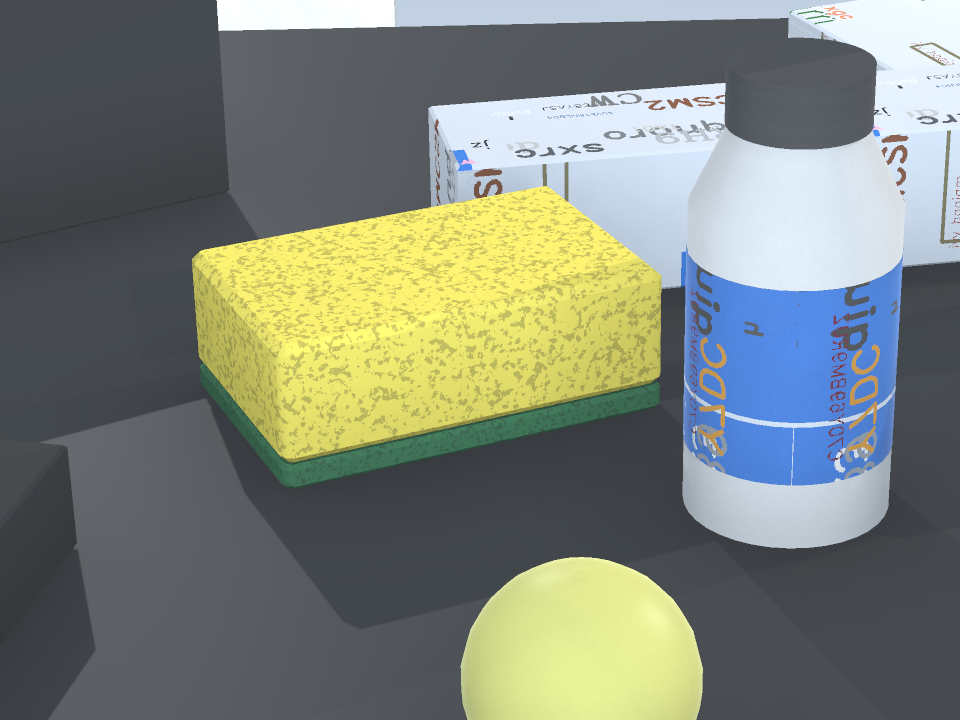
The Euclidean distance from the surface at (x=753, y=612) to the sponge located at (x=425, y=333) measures 99 millimeters.
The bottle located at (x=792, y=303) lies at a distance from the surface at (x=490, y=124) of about 165 millimeters.
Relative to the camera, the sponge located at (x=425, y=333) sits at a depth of 560 millimeters.
